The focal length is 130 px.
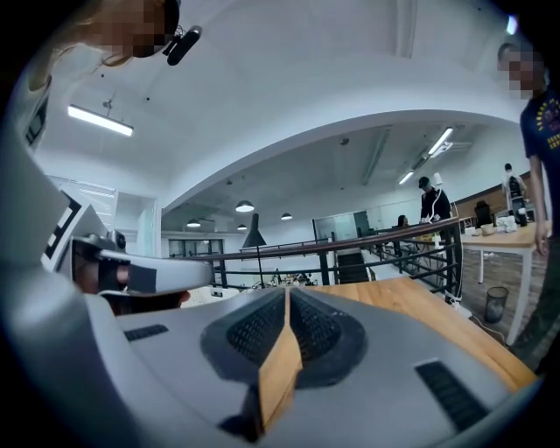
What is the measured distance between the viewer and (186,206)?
490.7cm

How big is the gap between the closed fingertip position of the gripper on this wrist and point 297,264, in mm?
6704

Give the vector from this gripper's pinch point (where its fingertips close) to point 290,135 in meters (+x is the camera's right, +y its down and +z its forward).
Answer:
(0.043, -1.003, 1.158)

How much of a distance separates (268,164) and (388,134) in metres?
3.334

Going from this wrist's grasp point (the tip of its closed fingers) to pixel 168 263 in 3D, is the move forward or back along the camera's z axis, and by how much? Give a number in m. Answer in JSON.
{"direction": "back", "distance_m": 0.027}

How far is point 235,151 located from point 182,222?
497.4 centimetres

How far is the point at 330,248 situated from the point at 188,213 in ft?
20.006

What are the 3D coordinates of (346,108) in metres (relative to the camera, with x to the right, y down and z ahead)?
(0.635, -1.216, 1.051)

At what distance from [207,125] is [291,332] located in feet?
10.347

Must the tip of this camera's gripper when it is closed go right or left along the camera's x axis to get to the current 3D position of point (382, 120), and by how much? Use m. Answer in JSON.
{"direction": "right", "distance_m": 1.019}

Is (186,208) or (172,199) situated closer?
(172,199)

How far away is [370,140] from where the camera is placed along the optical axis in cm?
290.9

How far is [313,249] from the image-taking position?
1117 mm

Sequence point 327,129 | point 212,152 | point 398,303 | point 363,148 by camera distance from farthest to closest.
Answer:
point 363,148 > point 212,152 > point 327,129 > point 398,303

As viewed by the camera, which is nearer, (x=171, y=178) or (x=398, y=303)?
(x=398, y=303)

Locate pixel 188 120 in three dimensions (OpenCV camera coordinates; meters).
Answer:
(-1.925, -2.021, 1.826)

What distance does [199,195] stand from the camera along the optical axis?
4450 millimetres

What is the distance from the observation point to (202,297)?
455 millimetres

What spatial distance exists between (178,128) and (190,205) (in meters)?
3.867

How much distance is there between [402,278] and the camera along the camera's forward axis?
1.739ft

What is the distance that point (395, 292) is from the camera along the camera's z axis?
43.1 centimetres

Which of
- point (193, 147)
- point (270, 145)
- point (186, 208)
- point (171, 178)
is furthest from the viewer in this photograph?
point (186, 208)

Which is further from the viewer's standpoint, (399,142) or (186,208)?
(186,208)

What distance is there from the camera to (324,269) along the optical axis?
42.24 inches

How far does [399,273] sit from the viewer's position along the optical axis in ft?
6.424

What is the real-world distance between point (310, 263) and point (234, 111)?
6271 mm

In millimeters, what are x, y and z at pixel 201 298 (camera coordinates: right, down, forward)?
(-359, 320, 454)
